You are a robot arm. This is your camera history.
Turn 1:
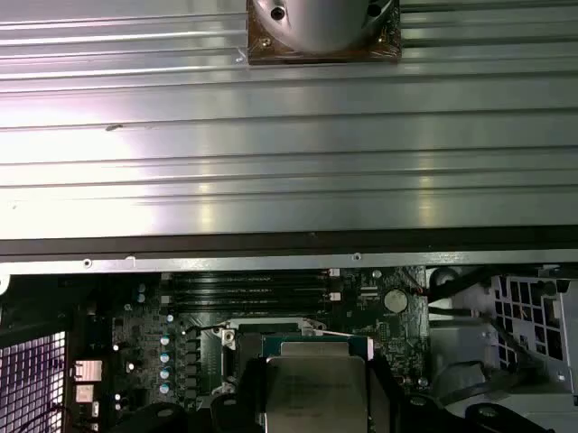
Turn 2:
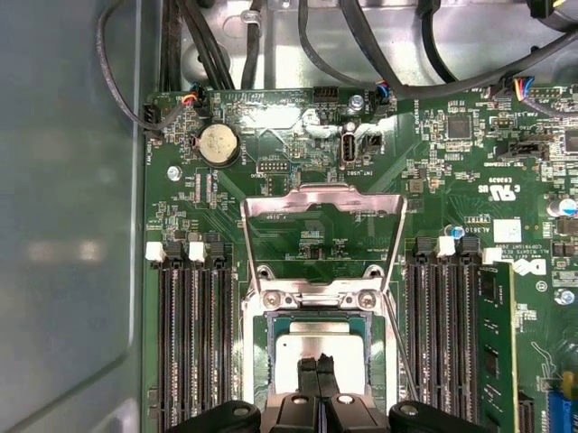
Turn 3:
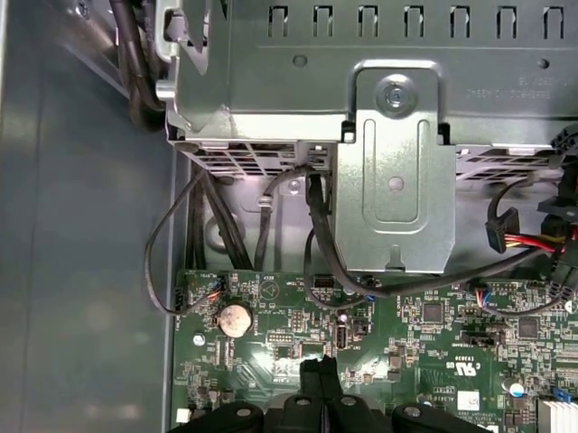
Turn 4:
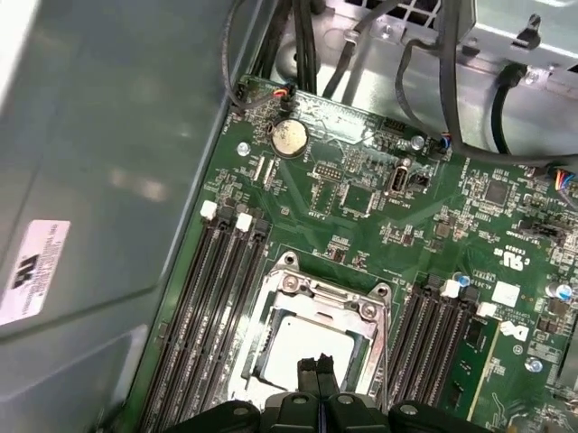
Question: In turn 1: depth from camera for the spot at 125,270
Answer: ~183 millimeters

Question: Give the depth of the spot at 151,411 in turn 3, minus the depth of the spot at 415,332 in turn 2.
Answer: 28 millimeters

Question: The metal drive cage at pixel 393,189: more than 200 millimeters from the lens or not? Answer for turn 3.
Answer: no

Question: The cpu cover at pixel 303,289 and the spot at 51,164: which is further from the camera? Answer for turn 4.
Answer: the cpu cover at pixel 303,289

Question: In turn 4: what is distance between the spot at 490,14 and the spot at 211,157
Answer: ~151 millimeters

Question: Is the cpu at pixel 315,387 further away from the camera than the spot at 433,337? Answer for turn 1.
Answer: no

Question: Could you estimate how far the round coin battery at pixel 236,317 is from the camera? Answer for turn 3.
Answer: ~220 millimeters

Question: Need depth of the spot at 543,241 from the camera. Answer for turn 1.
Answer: ~176 millimeters

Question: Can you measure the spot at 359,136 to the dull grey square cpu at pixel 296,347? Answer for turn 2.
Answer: ~109 millimeters

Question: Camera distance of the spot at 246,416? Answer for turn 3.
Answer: ~95 millimeters

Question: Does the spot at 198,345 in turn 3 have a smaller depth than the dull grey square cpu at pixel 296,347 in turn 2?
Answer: no

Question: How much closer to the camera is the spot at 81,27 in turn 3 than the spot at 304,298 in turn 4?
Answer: 71 millimeters

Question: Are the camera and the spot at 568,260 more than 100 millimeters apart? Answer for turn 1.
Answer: yes

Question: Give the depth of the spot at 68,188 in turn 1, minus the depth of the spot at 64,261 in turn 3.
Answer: 255 millimeters

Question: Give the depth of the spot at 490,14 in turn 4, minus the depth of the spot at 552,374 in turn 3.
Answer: -90 millimeters

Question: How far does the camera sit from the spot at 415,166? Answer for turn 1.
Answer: ~364 millimeters

